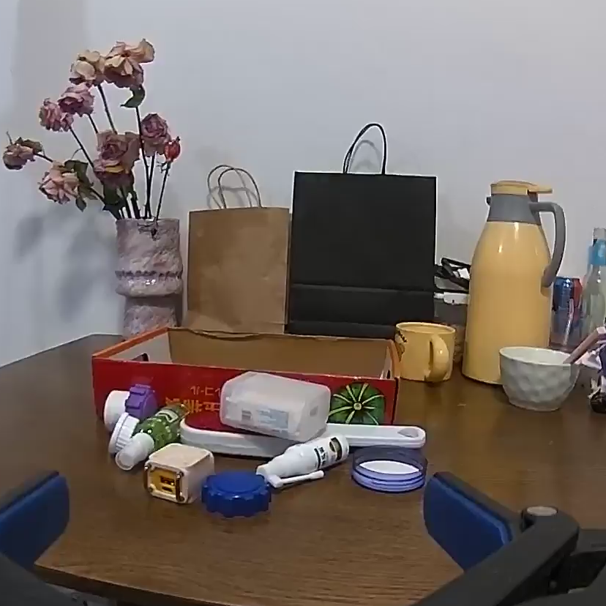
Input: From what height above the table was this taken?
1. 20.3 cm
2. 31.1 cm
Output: 1.
